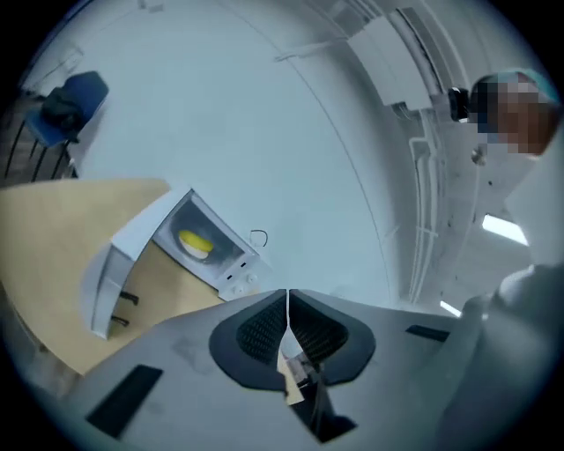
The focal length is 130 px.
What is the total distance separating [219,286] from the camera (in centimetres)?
46.7

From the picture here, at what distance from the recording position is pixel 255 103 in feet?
2.374

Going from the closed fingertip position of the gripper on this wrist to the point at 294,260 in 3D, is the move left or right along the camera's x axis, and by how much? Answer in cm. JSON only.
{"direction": "right", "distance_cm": 9.9}

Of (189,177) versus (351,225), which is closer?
(189,177)

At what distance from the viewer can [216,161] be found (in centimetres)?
77.3

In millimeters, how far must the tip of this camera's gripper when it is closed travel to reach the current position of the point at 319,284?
1521

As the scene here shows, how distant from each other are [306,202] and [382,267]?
1.890 metres

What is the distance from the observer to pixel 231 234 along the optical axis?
0.428 meters

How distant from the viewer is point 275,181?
947mm

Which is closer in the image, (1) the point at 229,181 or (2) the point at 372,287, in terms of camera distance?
(1) the point at 229,181

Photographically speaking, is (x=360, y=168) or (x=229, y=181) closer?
(x=229, y=181)

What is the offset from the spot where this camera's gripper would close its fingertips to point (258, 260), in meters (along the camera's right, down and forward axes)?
(-0.096, 0.074, 0.356)

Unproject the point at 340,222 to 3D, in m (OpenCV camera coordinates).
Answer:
(0.573, -0.026, 1.269)

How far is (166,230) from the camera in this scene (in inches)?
15.26

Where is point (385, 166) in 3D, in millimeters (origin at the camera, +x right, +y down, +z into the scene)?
(1228, -700, 1296)

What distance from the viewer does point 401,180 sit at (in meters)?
1.477

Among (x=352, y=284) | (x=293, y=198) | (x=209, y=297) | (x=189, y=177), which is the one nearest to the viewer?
(x=209, y=297)

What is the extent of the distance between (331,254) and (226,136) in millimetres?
1391

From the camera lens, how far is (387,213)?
1527 millimetres

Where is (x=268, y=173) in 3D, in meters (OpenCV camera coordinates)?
(-0.106, -0.372, 0.912)

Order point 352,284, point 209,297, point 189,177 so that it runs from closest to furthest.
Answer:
point 209,297 → point 189,177 → point 352,284

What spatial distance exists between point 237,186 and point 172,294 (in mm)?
742

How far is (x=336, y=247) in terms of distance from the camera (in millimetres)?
1344

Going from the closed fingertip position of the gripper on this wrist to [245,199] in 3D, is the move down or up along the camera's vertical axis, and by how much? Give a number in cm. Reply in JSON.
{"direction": "up", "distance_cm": 23.5}

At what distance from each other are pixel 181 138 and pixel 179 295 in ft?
2.982

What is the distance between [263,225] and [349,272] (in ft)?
4.279

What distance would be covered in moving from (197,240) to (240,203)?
495 mm
